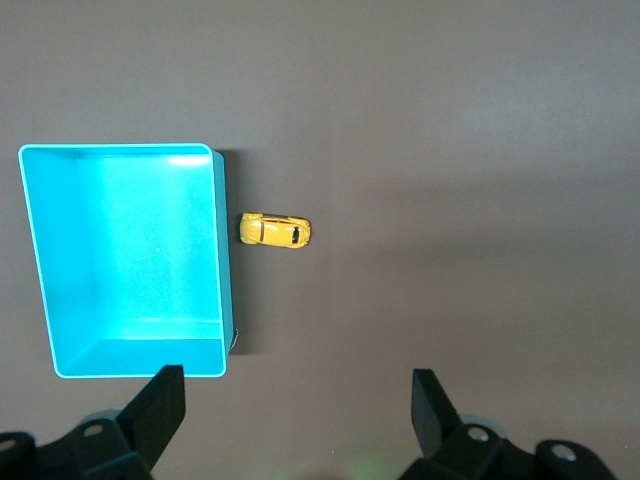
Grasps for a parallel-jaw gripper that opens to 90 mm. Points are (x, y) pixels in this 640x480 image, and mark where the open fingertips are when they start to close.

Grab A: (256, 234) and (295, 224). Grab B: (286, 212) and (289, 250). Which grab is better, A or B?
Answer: B

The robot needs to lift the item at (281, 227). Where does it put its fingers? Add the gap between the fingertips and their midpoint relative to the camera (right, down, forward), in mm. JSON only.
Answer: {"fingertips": [[274, 248], [277, 209]], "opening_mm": 61, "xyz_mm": [-73, -23, 597]}

